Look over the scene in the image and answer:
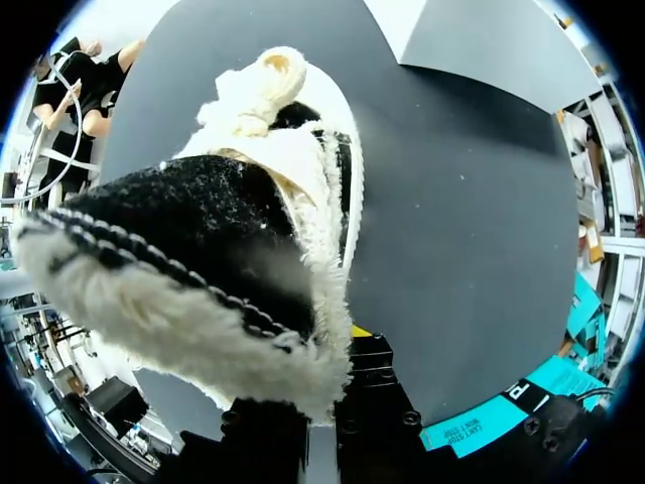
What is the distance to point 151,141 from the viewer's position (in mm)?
142

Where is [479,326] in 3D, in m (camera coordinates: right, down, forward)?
(0.143, 0.080, 0.146)

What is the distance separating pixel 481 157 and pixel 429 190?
0.069m

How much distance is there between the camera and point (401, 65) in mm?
137

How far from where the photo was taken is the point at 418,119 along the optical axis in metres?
0.140

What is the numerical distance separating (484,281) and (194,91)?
32.0 cm

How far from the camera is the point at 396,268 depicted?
0.145 m

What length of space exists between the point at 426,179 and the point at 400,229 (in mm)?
44

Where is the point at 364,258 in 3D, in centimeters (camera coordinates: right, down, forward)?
(2.8, 1.3, 14.5)

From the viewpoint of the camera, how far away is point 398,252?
0.145 m

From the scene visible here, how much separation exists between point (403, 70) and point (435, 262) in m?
0.171

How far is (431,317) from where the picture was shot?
0.481 ft

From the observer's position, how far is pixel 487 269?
145 millimetres

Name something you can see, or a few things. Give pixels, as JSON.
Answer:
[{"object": "shoe", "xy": [203, 262]}]

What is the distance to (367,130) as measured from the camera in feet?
0.463
